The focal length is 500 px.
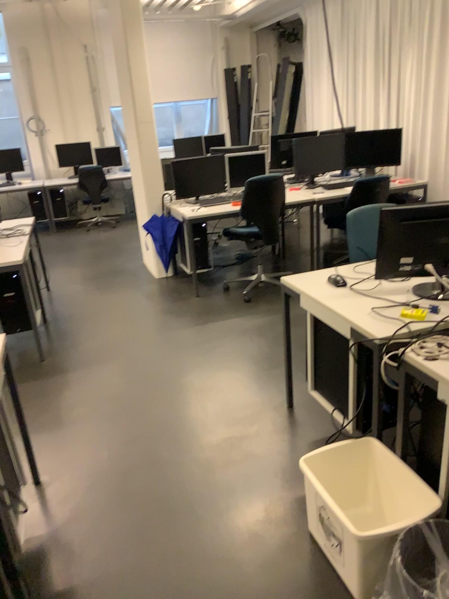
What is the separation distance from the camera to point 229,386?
9.54ft

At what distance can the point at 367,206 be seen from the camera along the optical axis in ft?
9.41

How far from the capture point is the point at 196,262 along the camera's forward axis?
14.9ft

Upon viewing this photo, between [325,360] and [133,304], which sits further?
[133,304]

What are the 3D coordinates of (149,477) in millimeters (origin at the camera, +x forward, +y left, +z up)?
(2215, 330, -824)

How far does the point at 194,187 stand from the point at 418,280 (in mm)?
3114

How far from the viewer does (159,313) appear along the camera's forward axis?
4066mm

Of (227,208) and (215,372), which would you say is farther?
(227,208)

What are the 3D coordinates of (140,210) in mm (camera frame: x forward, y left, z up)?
(4949, 831, 822)

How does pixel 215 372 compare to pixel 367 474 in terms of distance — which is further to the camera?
pixel 215 372

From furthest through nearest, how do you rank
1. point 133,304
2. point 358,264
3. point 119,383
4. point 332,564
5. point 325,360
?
point 133,304 > point 119,383 > point 358,264 > point 325,360 > point 332,564

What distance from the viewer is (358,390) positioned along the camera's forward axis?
80.4 inches

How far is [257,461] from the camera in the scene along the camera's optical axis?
227 centimetres

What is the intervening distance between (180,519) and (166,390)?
3.31ft

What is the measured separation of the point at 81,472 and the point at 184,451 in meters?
0.48

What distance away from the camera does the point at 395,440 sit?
2047mm

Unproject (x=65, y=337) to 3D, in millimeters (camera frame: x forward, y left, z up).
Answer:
(3758, 1198, -334)

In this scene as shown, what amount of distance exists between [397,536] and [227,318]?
245cm

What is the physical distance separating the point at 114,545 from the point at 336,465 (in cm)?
89

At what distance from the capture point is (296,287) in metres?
2.25

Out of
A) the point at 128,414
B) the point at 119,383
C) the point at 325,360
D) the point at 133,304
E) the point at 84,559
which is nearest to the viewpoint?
the point at 84,559

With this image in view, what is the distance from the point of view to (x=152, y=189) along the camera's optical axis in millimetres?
4922

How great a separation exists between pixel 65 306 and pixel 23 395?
1.43 m
